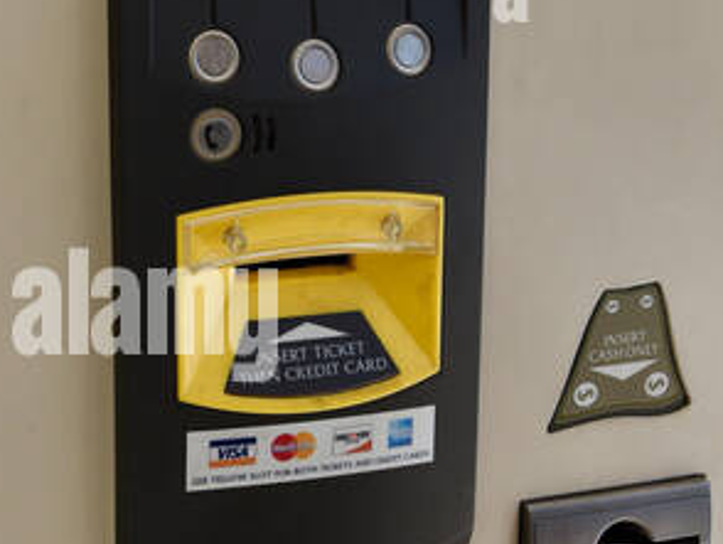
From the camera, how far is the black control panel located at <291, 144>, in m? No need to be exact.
0.74 m
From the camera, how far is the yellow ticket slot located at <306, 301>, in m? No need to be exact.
0.76 m
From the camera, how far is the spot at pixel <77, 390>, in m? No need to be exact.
0.74 m
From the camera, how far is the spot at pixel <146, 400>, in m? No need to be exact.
0.74 m
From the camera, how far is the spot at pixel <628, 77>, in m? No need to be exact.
0.81 m
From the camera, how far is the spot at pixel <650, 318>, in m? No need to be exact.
0.84 m
